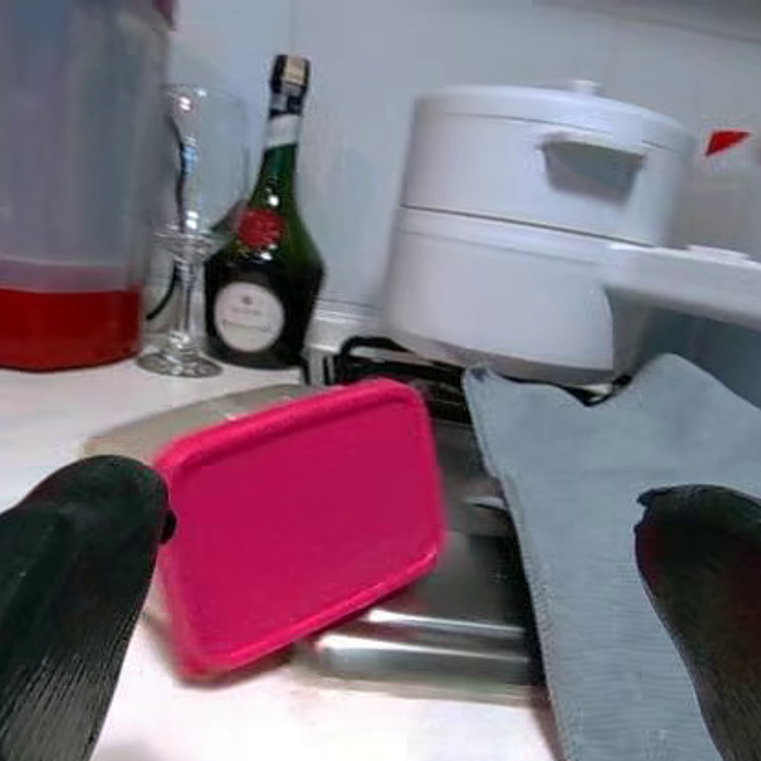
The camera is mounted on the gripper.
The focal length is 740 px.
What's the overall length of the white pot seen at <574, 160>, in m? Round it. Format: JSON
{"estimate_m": 0.18}
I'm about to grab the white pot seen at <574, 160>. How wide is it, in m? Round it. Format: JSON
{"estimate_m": 0.08}
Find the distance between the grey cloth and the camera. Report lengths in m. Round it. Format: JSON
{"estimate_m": 0.29}
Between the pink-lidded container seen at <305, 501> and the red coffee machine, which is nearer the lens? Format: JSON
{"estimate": "pink-lidded container"}
